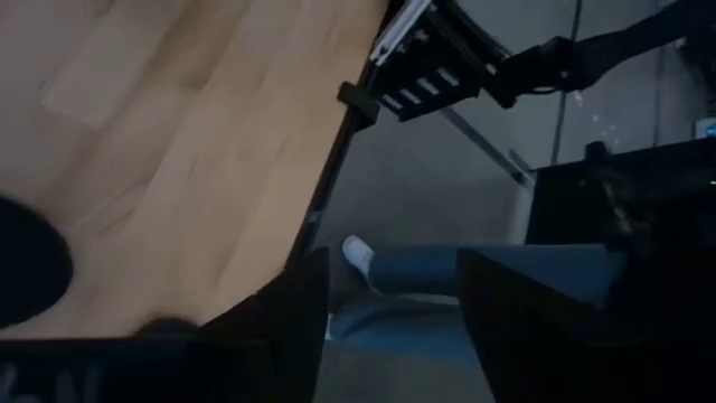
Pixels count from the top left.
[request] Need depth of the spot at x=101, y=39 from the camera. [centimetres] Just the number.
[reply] 31.1
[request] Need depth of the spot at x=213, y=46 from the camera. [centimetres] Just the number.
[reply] 36.9
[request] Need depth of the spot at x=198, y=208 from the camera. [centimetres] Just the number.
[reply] 34.6
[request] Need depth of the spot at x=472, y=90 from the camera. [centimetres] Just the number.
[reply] 64.4
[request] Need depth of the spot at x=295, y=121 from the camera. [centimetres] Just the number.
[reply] 41.9
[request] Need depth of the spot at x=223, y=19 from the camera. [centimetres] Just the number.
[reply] 37.9
